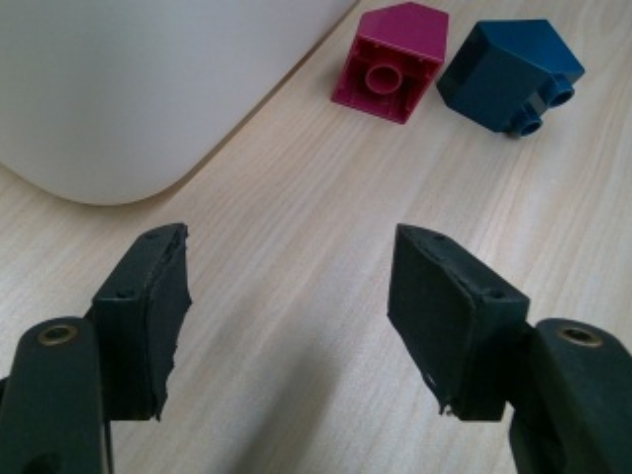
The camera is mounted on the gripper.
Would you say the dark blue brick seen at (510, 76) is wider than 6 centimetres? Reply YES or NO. NO
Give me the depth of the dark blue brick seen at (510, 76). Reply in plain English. That's 16.1 centimetres.
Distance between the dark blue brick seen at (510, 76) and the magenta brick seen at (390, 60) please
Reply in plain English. roughly 4.9 centimetres
